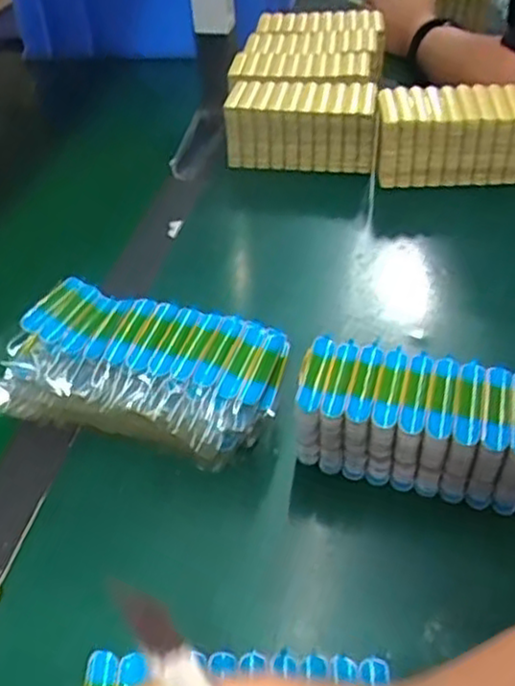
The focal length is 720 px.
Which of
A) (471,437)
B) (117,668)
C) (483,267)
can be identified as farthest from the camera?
(483,267)

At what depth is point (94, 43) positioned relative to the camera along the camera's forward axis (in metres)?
1.021

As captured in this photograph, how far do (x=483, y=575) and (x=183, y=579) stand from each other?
177 millimetres

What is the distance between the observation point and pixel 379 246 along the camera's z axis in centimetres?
68.7

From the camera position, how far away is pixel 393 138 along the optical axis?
709 millimetres

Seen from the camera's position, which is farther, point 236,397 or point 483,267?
point 483,267

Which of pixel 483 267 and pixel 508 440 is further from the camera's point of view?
pixel 483 267

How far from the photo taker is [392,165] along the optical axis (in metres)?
0.730

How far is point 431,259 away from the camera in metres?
0.648

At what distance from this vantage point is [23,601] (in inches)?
16.12

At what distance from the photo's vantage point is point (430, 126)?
27.31 inches

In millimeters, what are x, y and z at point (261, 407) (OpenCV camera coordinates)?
(2, 39, 443)

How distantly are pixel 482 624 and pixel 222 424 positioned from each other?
0.179 m

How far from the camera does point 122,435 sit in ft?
1.552

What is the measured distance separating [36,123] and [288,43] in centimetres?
57.7

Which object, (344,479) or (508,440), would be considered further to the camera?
(344,479)

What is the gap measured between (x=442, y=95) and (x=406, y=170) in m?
0.087

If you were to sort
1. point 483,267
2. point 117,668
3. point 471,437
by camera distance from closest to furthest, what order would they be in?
1. point 117,668
2. point 471,437
3. point 483,267

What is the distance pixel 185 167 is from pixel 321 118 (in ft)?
0.533

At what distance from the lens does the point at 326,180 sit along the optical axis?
2.543 ft

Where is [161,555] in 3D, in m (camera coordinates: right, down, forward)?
(-0.059, 0.130, 0.447)

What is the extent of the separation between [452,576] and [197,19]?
0.688 meters

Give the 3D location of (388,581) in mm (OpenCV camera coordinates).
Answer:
(75, 136, 417)
